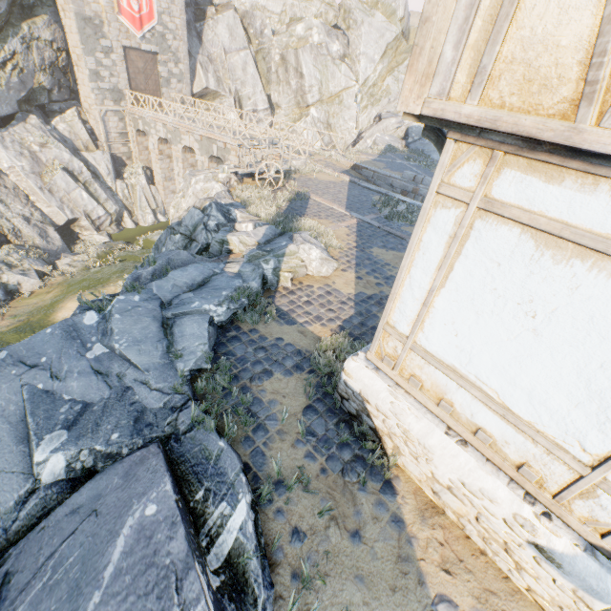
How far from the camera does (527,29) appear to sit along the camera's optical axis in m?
2.05

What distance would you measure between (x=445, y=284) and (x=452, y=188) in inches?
37.5

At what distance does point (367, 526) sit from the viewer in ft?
11.9

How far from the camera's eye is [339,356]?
18.7ft

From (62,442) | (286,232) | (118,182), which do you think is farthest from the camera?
(118,182)

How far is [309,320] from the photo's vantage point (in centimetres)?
656

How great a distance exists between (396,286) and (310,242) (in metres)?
5.30

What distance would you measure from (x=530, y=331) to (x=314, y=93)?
37695 mm

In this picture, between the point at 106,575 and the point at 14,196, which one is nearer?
the point at 106,575

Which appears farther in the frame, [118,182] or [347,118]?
[347,118]

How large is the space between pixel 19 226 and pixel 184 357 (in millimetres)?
23515

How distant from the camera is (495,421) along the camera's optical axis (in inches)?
130

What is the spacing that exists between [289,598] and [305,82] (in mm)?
39364

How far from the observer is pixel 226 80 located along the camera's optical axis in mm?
30953

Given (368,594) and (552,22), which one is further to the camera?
(368,594)

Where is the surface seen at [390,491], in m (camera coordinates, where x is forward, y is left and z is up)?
(3.99, -1.12, -2.42)

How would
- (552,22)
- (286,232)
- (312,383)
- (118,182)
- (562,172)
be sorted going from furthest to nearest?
(118,182), (286,232), (312,383), (562,172), (552,22)

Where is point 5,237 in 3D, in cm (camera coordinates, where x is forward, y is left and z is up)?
(1939, 1906, 433)

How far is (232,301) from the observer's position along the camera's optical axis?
6.24 metres

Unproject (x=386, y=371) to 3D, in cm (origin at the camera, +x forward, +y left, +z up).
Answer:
(423, -112, -92)

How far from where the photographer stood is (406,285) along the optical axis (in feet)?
11.9

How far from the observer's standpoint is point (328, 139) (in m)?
33.9

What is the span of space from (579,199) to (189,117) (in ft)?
97.8
